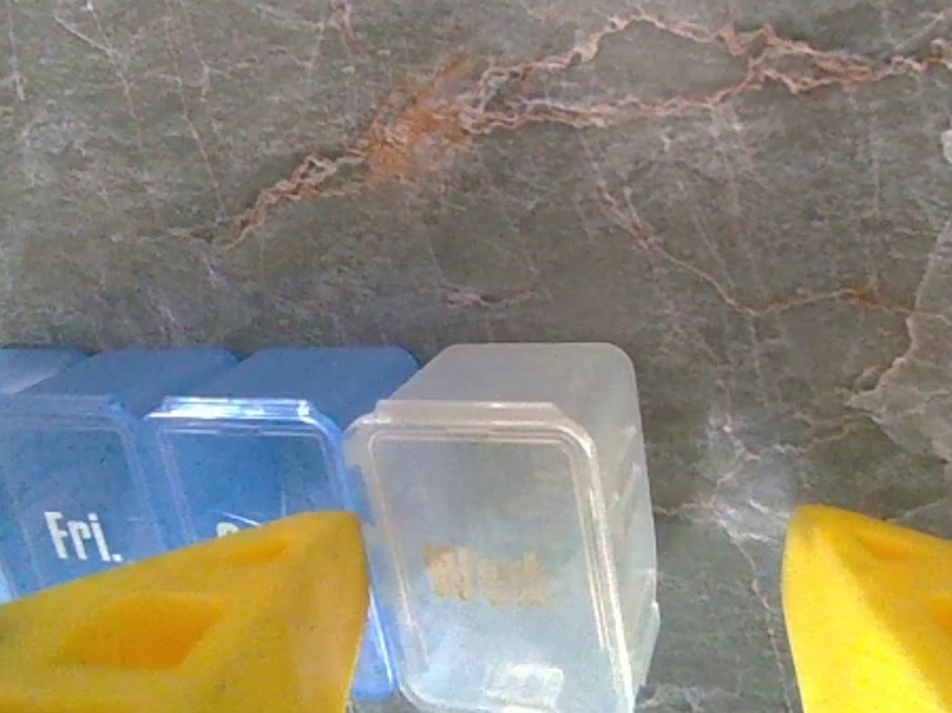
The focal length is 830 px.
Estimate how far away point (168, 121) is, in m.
0.11
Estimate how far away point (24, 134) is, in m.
0.12
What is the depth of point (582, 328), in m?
0.10
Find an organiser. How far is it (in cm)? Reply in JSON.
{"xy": [502, 462], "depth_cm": 8.5}
